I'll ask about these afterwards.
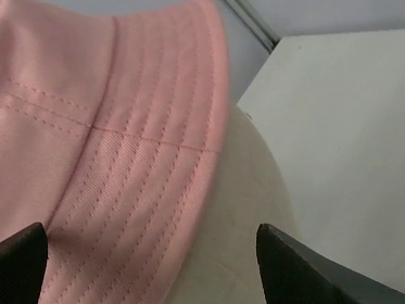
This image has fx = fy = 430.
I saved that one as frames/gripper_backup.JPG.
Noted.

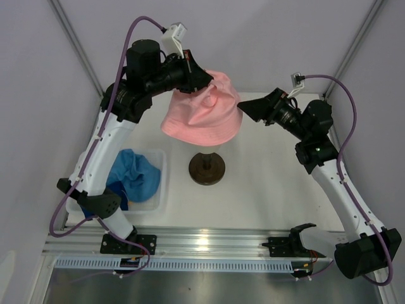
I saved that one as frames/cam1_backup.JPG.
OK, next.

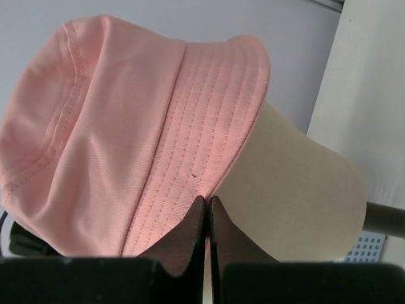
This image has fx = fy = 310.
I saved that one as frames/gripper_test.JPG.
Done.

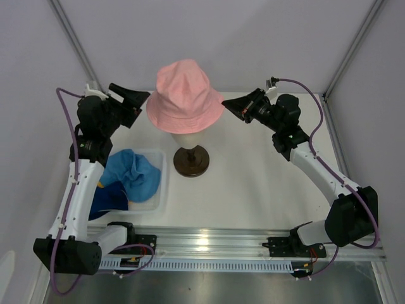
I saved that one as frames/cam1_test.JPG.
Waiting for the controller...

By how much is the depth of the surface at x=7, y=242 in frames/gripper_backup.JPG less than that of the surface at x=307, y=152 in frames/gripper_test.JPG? 3.5 inches
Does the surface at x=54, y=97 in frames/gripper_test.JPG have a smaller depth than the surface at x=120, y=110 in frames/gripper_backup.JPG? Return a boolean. false
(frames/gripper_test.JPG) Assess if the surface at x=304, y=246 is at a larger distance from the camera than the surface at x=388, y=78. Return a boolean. false
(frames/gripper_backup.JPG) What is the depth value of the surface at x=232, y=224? approx. 7.1 inches
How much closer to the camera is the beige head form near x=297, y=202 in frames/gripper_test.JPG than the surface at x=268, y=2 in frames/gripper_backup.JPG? 27.0 inches
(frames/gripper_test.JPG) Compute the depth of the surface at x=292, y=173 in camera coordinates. approx. 7.7 inches
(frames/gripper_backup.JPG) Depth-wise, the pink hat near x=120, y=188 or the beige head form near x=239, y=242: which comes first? the pink hat
